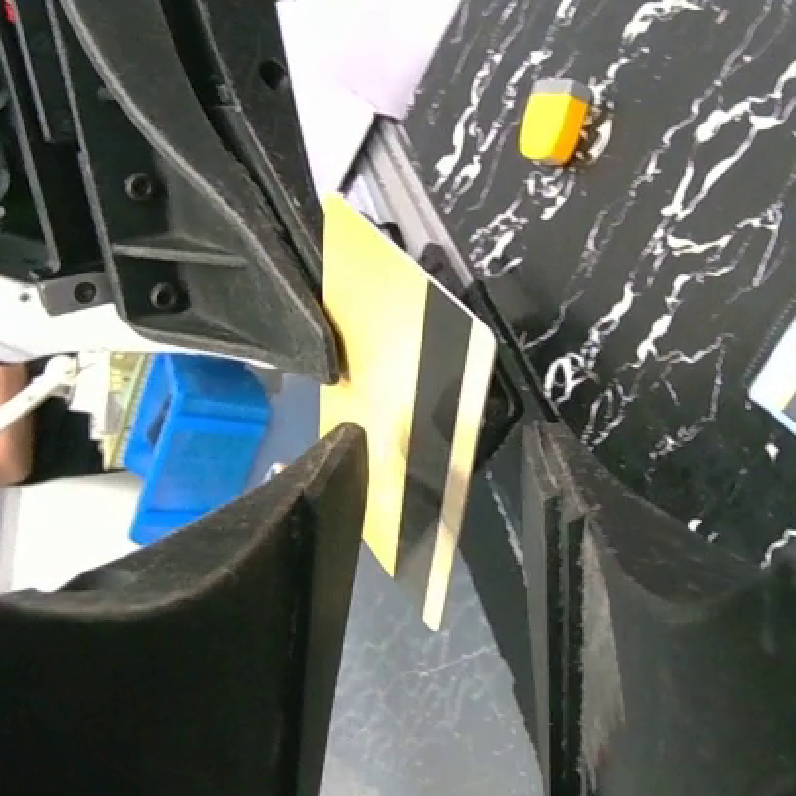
Q1. The gripper tips — how far from the yellow-orange card at 416,349? In cm, please. A rough figure will do. Leave out the unit.
A1. 2

